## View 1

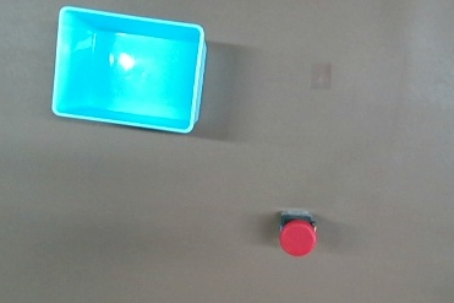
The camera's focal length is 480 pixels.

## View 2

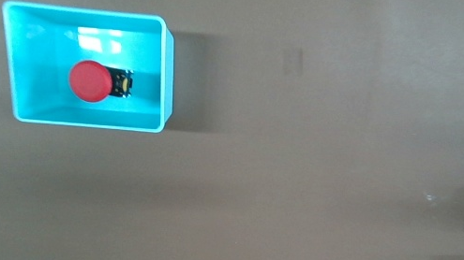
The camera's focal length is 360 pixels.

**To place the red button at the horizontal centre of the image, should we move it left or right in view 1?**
left

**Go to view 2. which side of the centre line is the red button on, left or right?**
left

